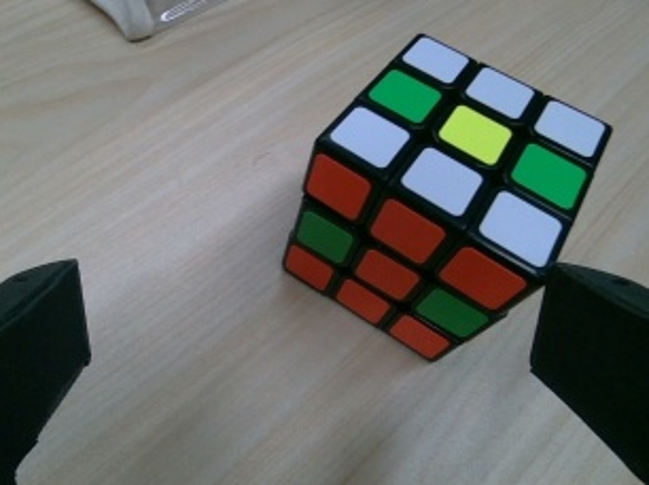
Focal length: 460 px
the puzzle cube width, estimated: 5.3cm
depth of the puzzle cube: 9.9cm
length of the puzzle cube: 7.7cm
